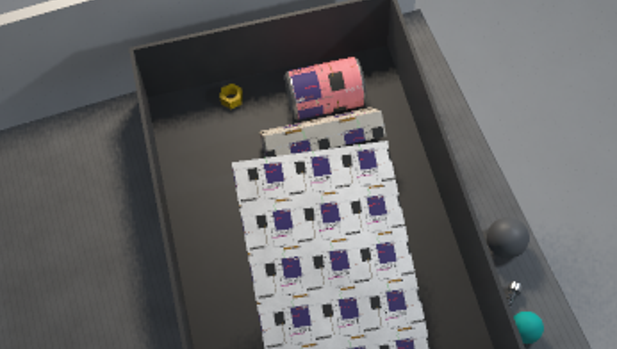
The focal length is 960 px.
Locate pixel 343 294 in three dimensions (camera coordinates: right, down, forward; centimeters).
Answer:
(4.4, 15.3, 121.7)

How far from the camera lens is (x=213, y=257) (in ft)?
4.445

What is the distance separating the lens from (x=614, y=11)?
2.520m

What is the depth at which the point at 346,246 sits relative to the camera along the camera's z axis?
1234 mm

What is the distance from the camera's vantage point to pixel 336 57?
153.3 centimetres

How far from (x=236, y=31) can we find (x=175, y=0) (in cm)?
10.6

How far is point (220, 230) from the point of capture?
137.7 cm

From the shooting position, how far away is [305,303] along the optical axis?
3.953 feet

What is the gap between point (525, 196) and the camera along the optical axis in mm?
2246

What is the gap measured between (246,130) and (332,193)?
26.8 cm

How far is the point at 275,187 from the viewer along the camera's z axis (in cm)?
123.5

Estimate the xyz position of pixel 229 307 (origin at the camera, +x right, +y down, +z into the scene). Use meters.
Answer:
(-0.110, 0.184, 1.314)

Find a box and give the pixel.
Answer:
(323,132)
